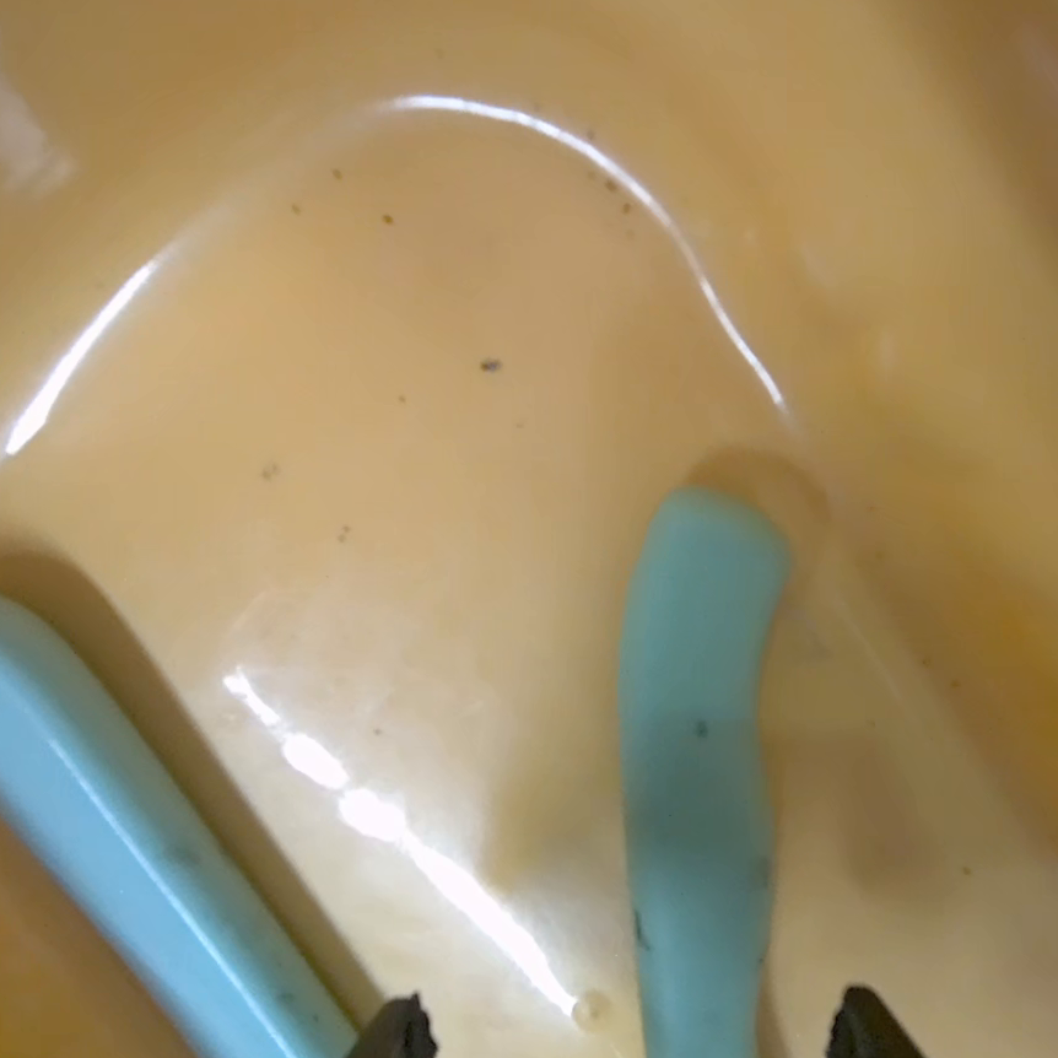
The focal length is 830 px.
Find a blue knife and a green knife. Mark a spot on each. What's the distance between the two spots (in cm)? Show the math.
Blue knife: pixel (117, 798), depth ≈ 10.8 cm
Green knife: pixel (696, 771), depth ≈ 10.7 cm
Gap across the image ≈ 7.6 cm
Depth gap = 10.8 - 10.7 = 0.1 cm
Distance = sqrt(gap across the image^2 + depth gap^2) = sqrt(7.6^2 + 0.1^2) = 7.6 cm
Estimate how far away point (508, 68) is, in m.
0.094
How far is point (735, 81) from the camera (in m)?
0.093
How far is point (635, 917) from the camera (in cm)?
11.3
